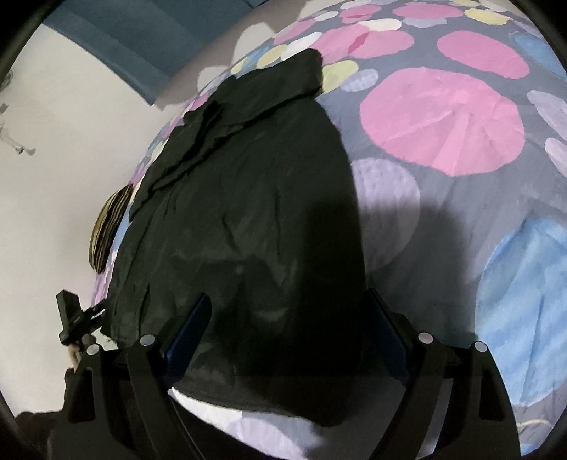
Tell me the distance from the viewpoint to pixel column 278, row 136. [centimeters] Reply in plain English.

From the viewpoint of this photo, pixel column 278, row 136 is 19.7 centimeters away.

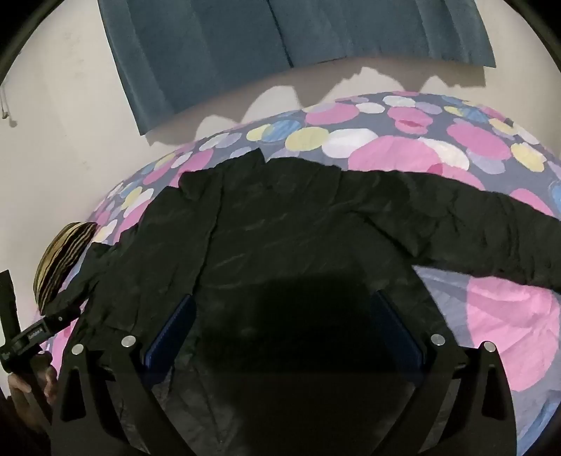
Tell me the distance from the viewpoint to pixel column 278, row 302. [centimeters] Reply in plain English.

From the viewpoint of this photo, pixel column 278, row 302 is 18.9 centimeters away.

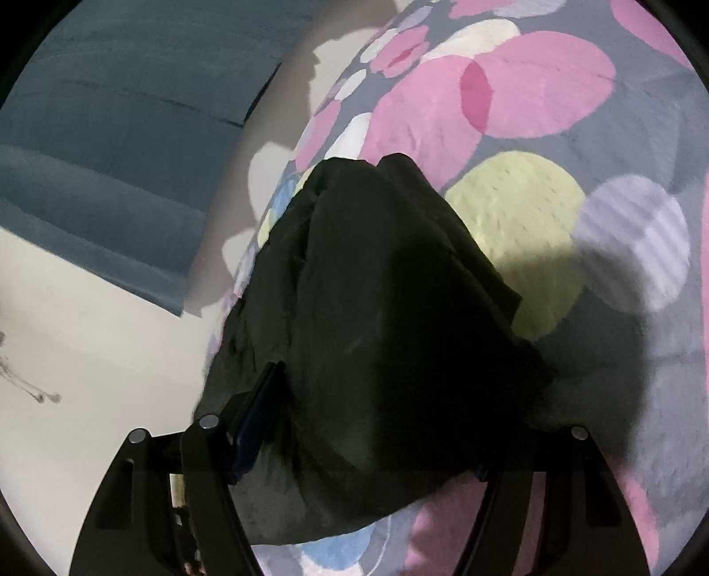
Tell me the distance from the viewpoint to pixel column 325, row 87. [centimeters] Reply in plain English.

From the viewpoint of this photo, pixel column 325, row 87 is 52.4 centimeters away.

